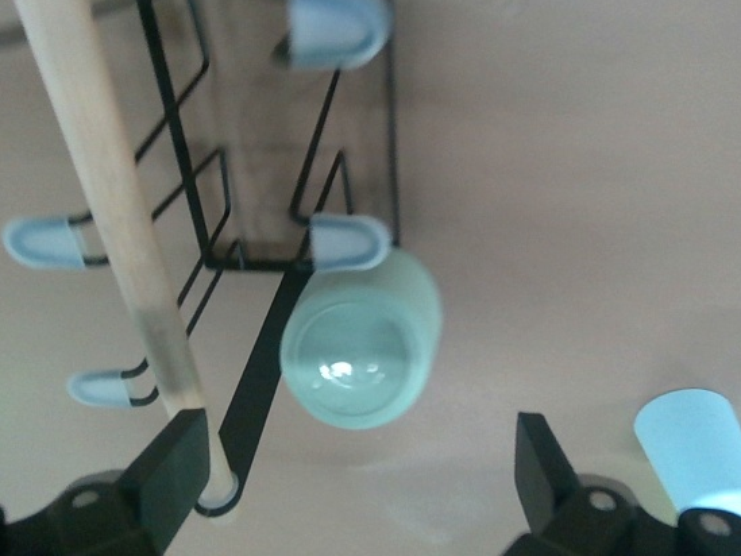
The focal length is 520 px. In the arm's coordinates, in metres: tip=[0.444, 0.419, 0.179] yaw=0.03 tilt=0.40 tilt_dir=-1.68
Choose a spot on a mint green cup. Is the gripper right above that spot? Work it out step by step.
Mint green cup: pixel (362, 340)
Going straight down, the gripper lands at: (379, 338)
Gap right in the picture ≈ -0.007 m
Gap up in the picture ≈ -0.001 m
Picture right, in the arm's axes = (cos(yaw), sin(yaw)) = (cos(0.03), sin(0.03)) = (1.000, 0.030)
Picture up, in the arm's axes = (-sin(yaw), cos(yaw)) = (-0.030, 1.000)
Move = gap right * picture right + gap up * picture up = -0.007 * (1.000, 0.030) + (-0.001) * (-0.030, 1.000) = (-0.007, -0.001) m
Target = tip + move = (0.444, 0.419) + (-0.007, -0.001) = (0.437, 0.418) m
Distance to move = sqrt((-0.007)^2 + (-0.001)^2) = 0.007 m
Lined up (within 0.02 m)? 0.007 < 0.02, so yes
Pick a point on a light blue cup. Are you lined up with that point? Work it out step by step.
Light blue cup: pixel (703, 459)
Going straight down, the gripper lands at: (379, 338)
Gap right in the picture ≈ 0.215 m
Gap up in the picture ≈ -0.189 m
Picture right, in the arm's axes = (cos(yaw), sin(yaw)) = (cos(0.03), sin(0.03)) = (1.000, 0.030)
Picture up, in the arm's axes = (-sin(yaw), cos(yaw)) = (-0.030, 1.000)
Move = gap right * picture right + gap up * picture up = 0.215 * (1.000, 0.030) + (-0.189) * (-0.030, 1.000) = (0.221, -0.183) m
Target = tip + move = (0.444, 0.419) + (0.221, -0.183) = (0.665, 0.236) m
Distance to move = sqrt(0.221^2 + (-0.183)^2) = 0.287 m
Lined up (within 0.02 m)? 0.287 >= 0.02, so no
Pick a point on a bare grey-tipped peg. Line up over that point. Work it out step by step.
Bare grey-tipped peg: pixel (350, 242)
Going straight down, the gripper lands at: (379, 338)
Gap right in the picture ≈ -0.008 m
Gap up in the picture ≈ 0.048 m
Picture right, in the arm's axes = (cos(yaw), sin(yaw)) = (cos(0.03), sin(0.03)) = (1.000, 0.030)
Picture up, in the arm's axes = (-sin(yaw), cos(yaw)) = (-0.030, 1.000)
Move = gap right * picture right + gap up * picture up = -0.008 * (1.000, 0.030) + 0.048 * (-0.030, 1.000) = (-0.009, 0.048) m
Target = tip + move = (0.444, 0.419) + (-0.009, 0.048) = (0.435, 0.467) m
Distance to move = sqrt((-0.009)^2 + 0.048^2) = 0.049 m
Already lined up (within 0.02 m)? 0.049 >= 0.02, so no
